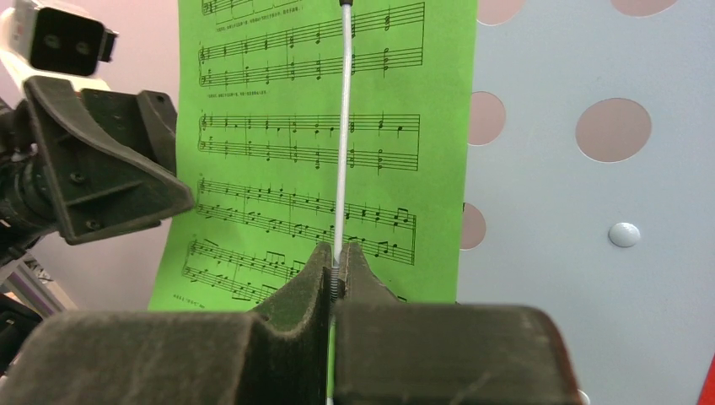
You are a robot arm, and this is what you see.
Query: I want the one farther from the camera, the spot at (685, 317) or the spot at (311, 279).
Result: The spot at (685, 317)
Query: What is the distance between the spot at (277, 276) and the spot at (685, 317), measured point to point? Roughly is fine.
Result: Around 0.41 meters
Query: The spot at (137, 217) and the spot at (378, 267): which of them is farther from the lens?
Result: The spot at (137, 217)
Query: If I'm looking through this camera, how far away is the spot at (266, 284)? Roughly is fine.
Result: Around 0.21 meters
